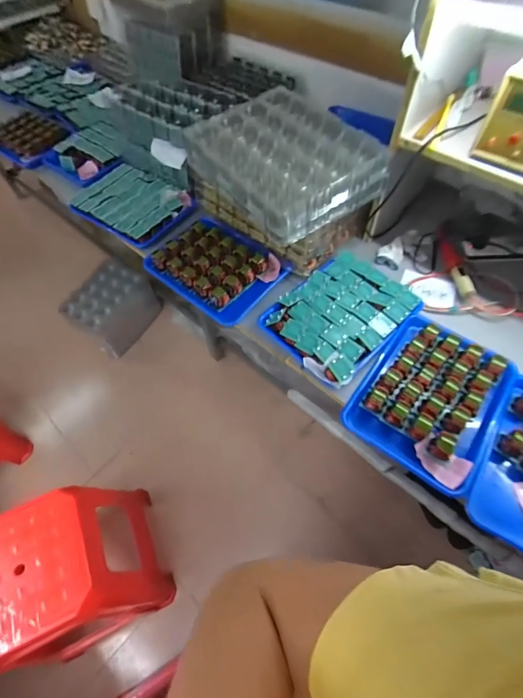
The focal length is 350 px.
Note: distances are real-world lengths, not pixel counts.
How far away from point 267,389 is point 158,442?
0.57 metres

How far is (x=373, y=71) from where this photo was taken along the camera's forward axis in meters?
1.10

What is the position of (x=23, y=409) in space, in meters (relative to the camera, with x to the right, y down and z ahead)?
(-1.106, 0.282, 1.607)

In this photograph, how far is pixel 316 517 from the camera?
129.3 centimetres

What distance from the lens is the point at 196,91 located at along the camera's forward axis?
110.6 cm

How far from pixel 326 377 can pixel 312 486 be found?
0.77 meters

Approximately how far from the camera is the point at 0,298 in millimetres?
1674

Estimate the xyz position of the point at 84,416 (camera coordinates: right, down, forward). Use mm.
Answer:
(-829, 314, 1618)

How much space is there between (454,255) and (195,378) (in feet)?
3.90

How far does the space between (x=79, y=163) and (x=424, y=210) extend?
122.7 centimetres

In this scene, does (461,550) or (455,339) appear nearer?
(455,339)

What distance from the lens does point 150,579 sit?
1028mm

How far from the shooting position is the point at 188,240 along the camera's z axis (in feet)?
3.09

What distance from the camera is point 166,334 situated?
1.73m

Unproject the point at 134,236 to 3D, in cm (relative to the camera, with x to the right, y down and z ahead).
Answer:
(-35.8, -31.6, 97.3)

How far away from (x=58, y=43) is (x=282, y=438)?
2344mm

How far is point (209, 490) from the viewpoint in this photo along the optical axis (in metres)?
1.52

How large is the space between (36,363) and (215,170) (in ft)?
4.48

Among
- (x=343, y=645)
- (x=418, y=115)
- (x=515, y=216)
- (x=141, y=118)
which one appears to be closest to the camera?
(x=343, y=645)

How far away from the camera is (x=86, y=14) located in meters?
1.91

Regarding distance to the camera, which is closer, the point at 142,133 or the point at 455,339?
the point at 455,339

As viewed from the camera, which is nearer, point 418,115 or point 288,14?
point 418,115

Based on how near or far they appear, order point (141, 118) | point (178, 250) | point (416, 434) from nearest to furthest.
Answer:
point (416, 434)
point (178, 250)
point (141, 118)
